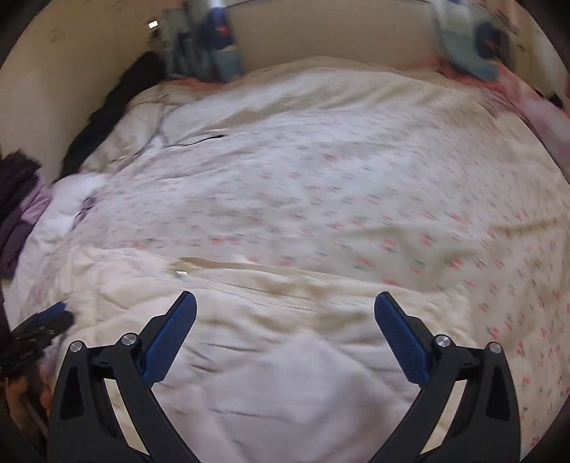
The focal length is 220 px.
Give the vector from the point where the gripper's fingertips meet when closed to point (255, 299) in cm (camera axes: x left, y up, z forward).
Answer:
(2.7, -2.6, 6.8)

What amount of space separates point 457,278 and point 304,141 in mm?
359

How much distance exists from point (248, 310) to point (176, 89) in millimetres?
939

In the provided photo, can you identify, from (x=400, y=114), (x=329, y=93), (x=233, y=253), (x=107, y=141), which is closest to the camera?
(x=233, y=253)

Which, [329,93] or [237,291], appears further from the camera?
[329,93]

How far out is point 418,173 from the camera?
29.8cm

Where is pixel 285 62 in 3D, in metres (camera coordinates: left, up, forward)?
(-0.007, 0.734, 0.743)

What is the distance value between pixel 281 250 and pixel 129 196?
456 millimetres

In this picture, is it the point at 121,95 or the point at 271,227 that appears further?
the point at 121,95

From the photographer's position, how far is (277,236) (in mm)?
281

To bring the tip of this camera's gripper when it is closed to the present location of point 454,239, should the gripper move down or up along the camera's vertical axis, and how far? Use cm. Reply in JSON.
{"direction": "up", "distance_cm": 2.8}

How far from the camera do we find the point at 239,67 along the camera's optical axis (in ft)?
2.441

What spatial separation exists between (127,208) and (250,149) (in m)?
0.318

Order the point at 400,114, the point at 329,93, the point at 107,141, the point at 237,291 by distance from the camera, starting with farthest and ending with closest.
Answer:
1. the point at 107,141
2. the point at 329,93
3. the point at 400,114
4. the point at 237,291

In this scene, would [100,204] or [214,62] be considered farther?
[214,62]

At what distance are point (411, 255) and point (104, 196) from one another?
29.06 inches

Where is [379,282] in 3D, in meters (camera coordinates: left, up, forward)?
(-0.099, -0.052, 0.208)

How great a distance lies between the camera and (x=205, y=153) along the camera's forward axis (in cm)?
49.5

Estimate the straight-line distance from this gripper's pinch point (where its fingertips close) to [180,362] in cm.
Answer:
12.2

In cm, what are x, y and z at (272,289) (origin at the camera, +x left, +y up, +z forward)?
(1.1, -5.5, 20.9)

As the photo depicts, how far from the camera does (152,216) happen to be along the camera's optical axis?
371mm

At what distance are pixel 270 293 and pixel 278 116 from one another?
0.489 metres

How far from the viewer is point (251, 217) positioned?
1.019 ft

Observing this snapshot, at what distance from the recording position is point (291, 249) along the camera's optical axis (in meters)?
0.262

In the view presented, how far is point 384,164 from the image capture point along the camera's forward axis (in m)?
0.324

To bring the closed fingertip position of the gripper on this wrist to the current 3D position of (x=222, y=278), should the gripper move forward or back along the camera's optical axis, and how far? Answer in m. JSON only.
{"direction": "forward", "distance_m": 0.089}

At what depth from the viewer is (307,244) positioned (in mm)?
261
